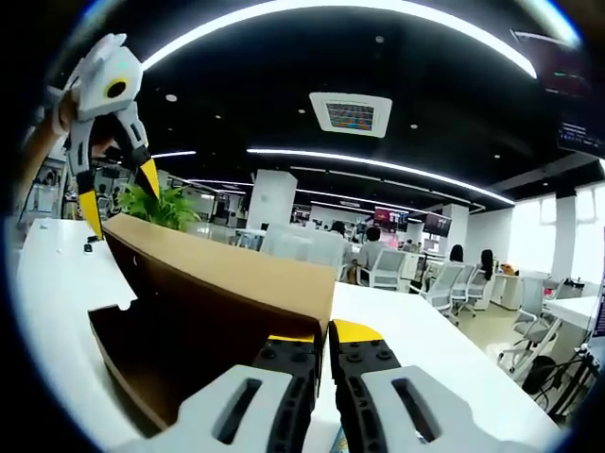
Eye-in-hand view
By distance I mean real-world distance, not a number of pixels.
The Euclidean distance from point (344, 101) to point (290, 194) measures 8.6 feet.
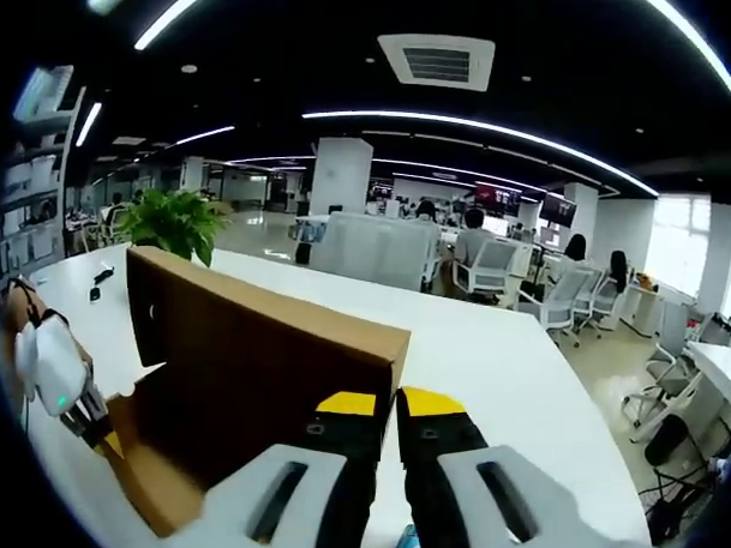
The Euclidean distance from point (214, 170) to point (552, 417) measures 22.3 feet.
